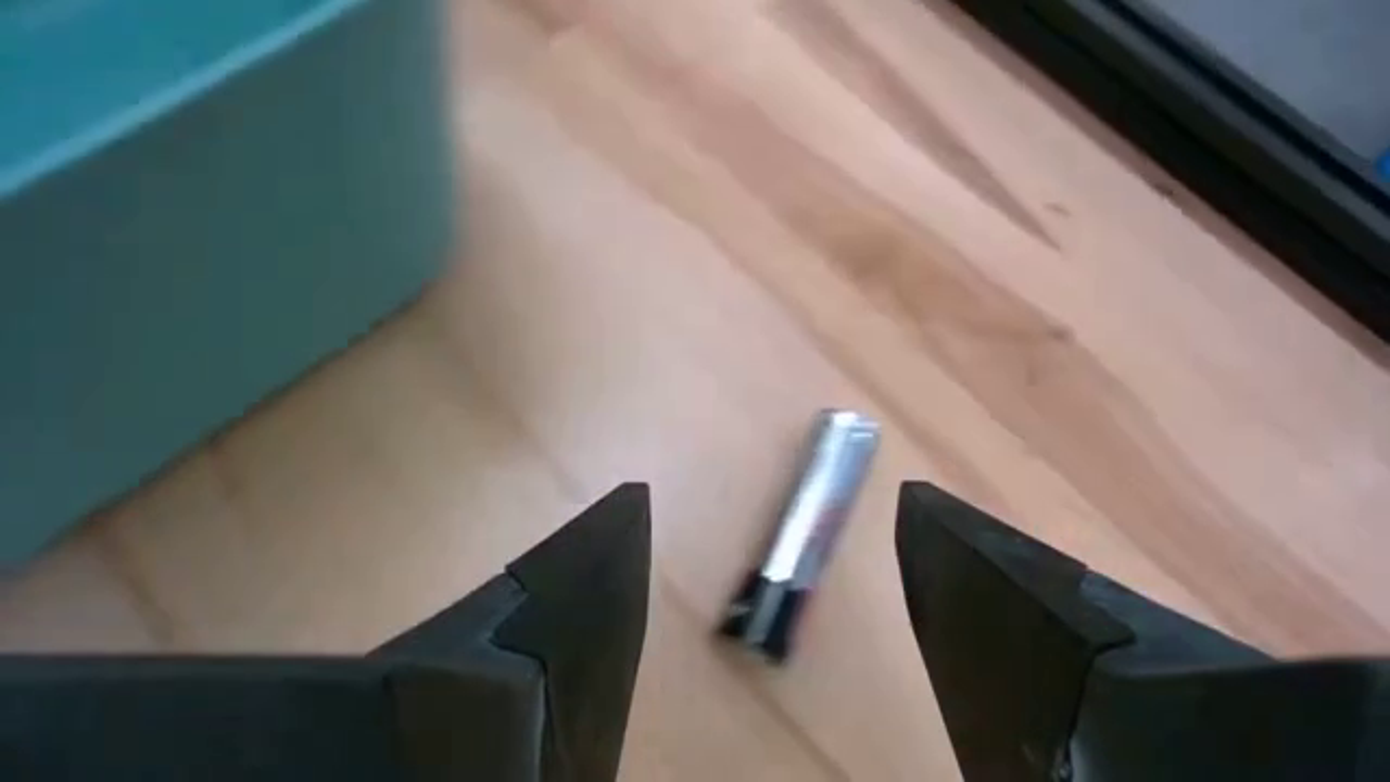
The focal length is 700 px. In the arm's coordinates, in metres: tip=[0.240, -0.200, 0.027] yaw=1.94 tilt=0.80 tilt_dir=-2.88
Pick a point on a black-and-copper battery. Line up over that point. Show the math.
Black-and-copper battery: at (769, 600)
Going straight down, the gripper lands at: (741, 557)
Gap right in the image ≈ 0.004 m
Gap up in the image ≈ -0.008 m
Image right, in the arm's axes = (cos(yaw), sin(yaw)) = (cos(1.94), sin(1.94)) = (-0.361, 0.933)
Image up, in the arm's axes = (-sin(yaw), cos(yaw)) = (-0.933, -0.361)
Move = gap right × image right + gap up × image up = 0.004 × (-0.361, 0.933) + (-0.008) × (-0.933, -0.361) = (0.006, 0.007) m
New position = tip + move = (0.240, -0.200) + (0.006, 0.007) = (0.246, -0.193) m
Distance to move = √(0.006² + 0.007²) = 0.009 m
Lined up before the move (within 0.02 m)? 0.009 < 0.02, so yes
